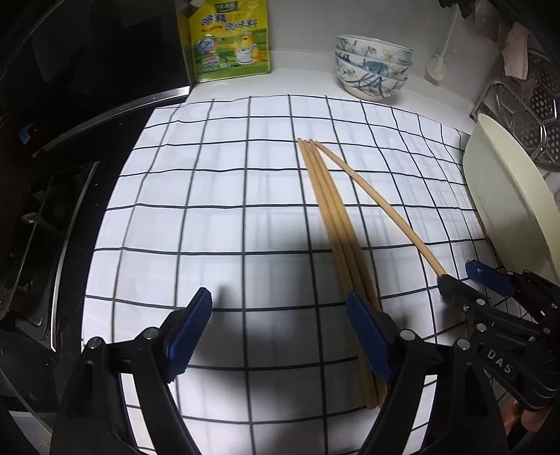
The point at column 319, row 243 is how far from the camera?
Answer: approx. 15.3 cm
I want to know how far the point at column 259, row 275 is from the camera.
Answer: approx. 14.0 cm
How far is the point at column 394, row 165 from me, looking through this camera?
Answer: approx. 19.4 cm
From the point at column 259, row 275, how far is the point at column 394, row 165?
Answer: approx. 17.6 cm
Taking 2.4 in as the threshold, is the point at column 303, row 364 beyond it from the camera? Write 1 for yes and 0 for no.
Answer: 1
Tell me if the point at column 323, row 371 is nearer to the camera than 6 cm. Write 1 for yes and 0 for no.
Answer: 0
